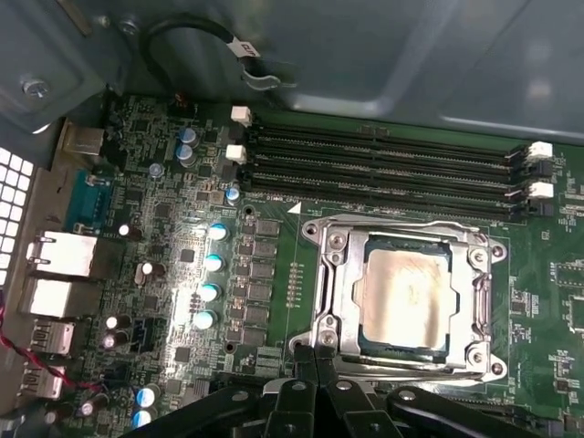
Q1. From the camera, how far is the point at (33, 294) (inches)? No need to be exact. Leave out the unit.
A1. 6

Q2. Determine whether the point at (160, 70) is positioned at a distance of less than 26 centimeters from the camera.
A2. Yep

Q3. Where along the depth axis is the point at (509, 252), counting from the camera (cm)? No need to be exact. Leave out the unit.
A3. 18

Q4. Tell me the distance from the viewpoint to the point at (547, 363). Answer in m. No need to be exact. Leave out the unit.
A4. 0.17

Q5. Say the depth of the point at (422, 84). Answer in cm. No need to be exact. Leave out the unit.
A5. 16

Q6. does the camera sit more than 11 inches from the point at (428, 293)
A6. Nope

